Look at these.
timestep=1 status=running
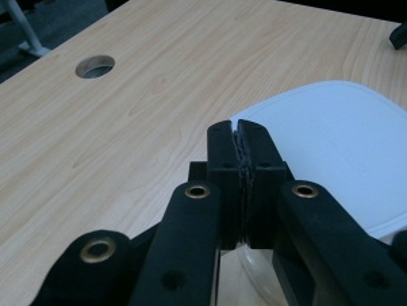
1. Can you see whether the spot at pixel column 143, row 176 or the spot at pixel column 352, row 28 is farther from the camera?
the spot at pixel column 352, row 28
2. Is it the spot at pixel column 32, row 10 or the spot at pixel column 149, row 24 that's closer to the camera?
the spot at pixel column 149, row 24
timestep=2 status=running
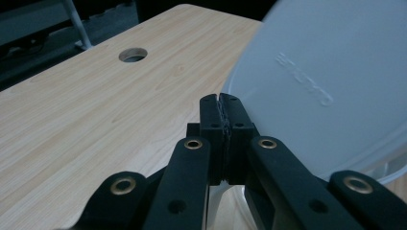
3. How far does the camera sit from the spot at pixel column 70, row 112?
about 26.6cm
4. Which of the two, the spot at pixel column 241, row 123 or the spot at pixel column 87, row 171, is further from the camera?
the spot at pixel column 87, row 171
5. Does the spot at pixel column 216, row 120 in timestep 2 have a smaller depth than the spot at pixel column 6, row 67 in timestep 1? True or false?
true
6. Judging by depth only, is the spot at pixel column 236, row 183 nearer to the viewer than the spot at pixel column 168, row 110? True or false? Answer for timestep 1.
true
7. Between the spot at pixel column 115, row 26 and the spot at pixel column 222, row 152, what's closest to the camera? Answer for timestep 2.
the spot at pixel column 222, row 152
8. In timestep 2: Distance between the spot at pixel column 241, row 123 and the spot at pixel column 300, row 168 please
about 3.1cm
